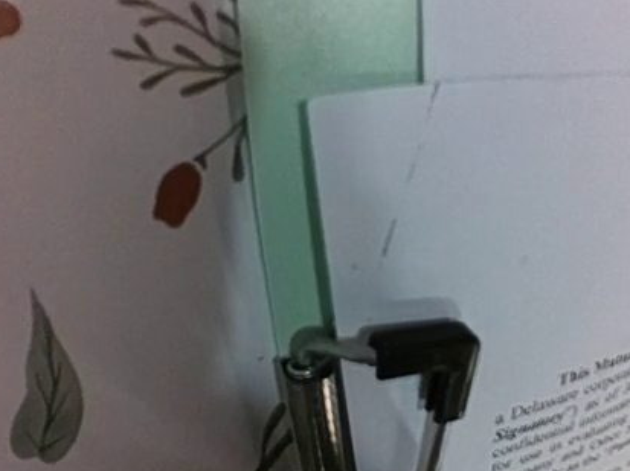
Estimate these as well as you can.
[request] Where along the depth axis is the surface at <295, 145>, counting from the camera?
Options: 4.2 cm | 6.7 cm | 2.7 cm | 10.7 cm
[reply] 6.7 cm
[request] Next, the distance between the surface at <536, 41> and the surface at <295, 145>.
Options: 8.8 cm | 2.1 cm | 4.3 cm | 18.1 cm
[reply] 4.3 cm
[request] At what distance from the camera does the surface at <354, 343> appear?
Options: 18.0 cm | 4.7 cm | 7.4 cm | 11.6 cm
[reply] 7.4 cm
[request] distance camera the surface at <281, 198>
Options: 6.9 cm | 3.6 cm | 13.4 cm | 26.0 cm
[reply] 6.9 cm
